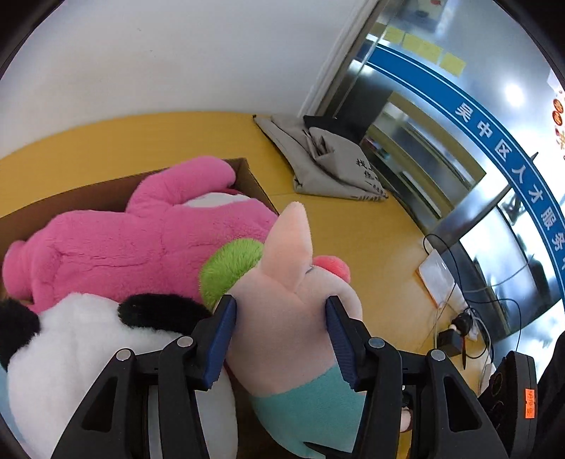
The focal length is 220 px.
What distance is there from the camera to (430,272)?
0.440m

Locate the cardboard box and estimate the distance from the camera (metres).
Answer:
(247, 177), 0.266 metres

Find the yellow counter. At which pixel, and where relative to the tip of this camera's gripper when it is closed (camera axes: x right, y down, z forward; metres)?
(353, 230), offset (0.153, -0.063, 0.293)

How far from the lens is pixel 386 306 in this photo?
33.6 centimetres

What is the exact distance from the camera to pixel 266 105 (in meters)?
0.608

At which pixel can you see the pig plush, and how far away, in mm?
[283, 318], 101 mm

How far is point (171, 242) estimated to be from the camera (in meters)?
0.159

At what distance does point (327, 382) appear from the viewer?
0.092 metres

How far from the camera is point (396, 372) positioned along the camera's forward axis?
0.056 metres

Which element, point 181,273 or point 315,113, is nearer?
point 181,273

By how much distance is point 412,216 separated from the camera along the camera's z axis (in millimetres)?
585

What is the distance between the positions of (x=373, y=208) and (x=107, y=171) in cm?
59.8

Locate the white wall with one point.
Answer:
[159, 64]

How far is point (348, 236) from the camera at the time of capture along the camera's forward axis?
0.405 metres

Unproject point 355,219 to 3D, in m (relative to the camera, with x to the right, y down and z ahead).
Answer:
(0.168, -0.054, 0.450)

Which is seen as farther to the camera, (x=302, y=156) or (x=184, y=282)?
(x=302, y=156)

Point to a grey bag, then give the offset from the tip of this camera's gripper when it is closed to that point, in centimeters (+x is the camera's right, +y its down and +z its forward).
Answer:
(328, 166), offset (10.8, -20.1, 30.7)

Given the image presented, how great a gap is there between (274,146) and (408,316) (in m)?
0.494

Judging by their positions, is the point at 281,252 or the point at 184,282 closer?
the point at 281,252

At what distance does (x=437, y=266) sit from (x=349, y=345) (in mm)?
568

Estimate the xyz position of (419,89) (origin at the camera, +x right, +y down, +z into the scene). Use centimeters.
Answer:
(42.6, -46.9, 42.4)

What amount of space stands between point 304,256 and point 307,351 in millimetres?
47
